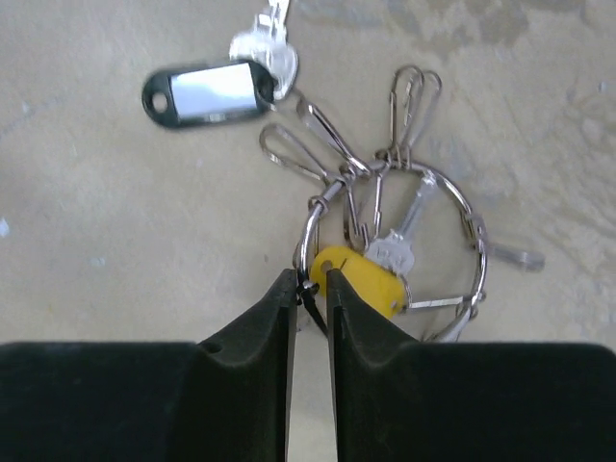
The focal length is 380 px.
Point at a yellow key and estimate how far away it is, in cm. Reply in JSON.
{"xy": [375, 284], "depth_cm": 14.6}
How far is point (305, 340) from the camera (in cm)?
17.6
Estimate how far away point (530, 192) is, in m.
0.168
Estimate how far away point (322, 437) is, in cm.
19.2
